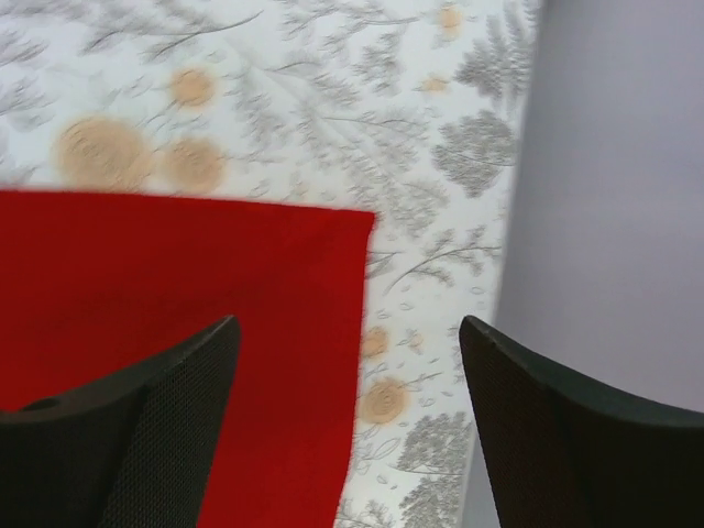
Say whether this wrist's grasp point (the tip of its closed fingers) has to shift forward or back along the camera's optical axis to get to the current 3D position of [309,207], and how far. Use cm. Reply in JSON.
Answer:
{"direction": "forward", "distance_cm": 9.4}

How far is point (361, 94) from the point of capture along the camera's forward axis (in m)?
0.251

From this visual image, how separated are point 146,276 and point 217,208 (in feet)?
0.159

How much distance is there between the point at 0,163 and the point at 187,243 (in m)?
0.084

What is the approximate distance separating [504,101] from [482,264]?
11.2cm

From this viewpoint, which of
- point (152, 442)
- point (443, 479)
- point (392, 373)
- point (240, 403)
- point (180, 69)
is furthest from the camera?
point (443, 479)

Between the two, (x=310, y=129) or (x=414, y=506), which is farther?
(x=414, y=506)

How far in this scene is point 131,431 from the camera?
7.8 cm

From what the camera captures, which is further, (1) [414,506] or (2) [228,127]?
(1) [414,506]

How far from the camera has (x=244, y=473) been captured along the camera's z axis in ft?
0.778

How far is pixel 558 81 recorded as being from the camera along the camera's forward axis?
0.309 meters

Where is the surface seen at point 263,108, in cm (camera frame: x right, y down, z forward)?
(-4.7, -8.6, 23.0)

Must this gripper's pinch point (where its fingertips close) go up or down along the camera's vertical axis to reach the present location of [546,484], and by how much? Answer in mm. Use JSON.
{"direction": "down", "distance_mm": 23}

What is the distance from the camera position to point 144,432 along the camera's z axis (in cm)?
8.3

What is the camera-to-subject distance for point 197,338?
0.121 meters

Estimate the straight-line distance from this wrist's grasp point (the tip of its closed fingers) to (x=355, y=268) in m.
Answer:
0.109

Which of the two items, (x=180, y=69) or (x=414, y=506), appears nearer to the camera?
(x=180, y=69)

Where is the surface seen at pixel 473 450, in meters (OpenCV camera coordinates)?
(0.085, 0.128, 0.303)

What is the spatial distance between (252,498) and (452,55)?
292 millimetres

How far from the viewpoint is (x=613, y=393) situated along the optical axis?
3.25 inches

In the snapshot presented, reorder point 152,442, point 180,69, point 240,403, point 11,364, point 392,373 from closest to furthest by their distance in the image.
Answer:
1. point 152,442
2. point 11,364
3. point 180,69
4. point 240,403
5. point 392,373

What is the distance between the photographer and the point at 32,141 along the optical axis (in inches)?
7.51

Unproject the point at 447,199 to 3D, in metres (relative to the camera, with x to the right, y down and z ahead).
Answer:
(0.061, -0.045, 0.280)

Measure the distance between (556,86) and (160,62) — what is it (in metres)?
0.262

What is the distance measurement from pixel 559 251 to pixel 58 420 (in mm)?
303

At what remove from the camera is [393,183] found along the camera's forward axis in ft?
0.864

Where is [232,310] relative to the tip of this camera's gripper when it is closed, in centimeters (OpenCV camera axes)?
(-6.2, 0.3, 8.0)
